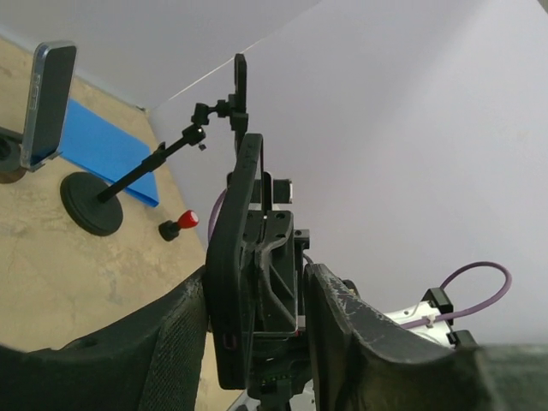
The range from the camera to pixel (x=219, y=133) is 0.97 metres.
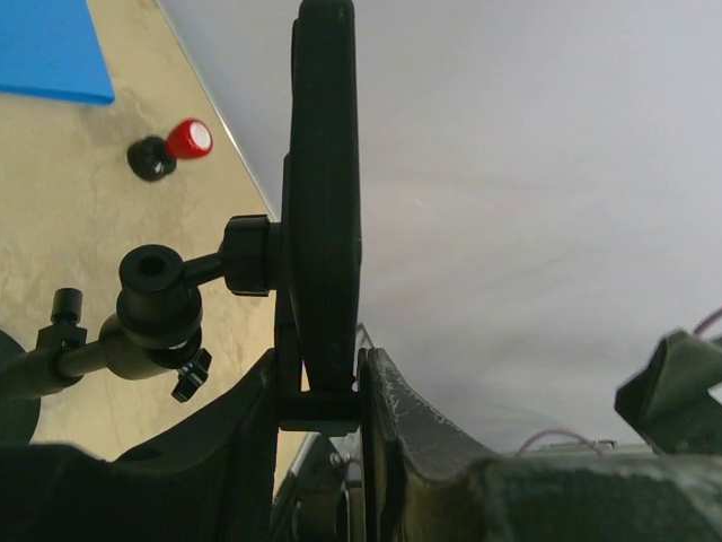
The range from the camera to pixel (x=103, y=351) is 0.20 metres.
